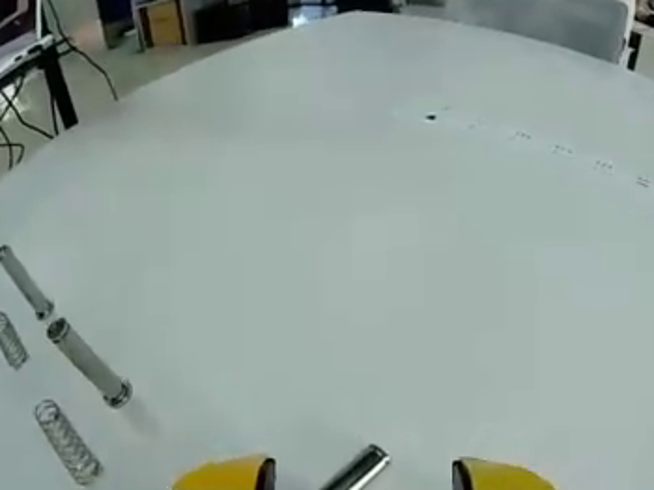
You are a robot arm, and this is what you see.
(1) How far is the point at [184, 440] from me, looking through this camera?
Solution: Approx. 15.6 cm.
(2) Does the point at [191, 73] or the point at [391, 244] sit farther from the camera?
Solution: The point at [191, 73].
(3) Estimate the camera's range to the point at [602, 171].
Solution: Approx. 32.7 cm.
